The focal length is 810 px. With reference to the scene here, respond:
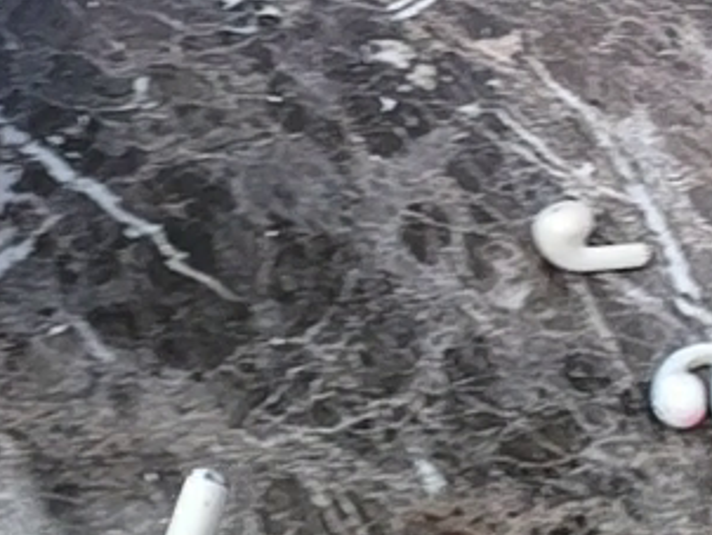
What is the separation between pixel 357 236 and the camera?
0.714ft

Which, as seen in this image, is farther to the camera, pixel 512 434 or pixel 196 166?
pixel 196 166

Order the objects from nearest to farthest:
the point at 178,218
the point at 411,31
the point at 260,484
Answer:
the point at 260,484
the point at 178,218
the point at 411,31

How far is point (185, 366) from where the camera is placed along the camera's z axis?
199 millimetres

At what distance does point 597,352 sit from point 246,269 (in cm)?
9.4

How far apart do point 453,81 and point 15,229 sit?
0.141 meters

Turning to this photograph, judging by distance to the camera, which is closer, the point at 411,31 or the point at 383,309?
the point at 383,309

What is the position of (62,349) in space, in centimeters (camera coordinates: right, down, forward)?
(-7.7, 2.3, 20.3)

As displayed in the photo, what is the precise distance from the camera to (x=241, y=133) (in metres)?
0.239

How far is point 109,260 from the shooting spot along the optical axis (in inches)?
8.57

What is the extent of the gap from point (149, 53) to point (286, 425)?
14.1 centimetres

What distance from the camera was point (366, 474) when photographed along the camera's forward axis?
0.183m

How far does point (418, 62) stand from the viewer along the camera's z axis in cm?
25.0

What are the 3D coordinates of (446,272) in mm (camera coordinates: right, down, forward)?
(24, 1, 210)

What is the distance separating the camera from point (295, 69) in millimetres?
252

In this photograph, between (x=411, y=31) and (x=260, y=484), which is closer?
(x=260, y=484)

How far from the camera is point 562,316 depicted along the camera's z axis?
201 mm

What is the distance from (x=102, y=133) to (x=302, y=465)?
12.6 cm

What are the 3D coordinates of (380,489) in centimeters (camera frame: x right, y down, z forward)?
(0.7, 5.0, 18.1)

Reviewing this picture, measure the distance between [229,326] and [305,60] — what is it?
0.097 metres

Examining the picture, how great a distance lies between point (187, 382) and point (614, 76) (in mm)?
158

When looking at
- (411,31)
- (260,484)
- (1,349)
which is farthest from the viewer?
(411,31)

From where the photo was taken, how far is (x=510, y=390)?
19.2cm
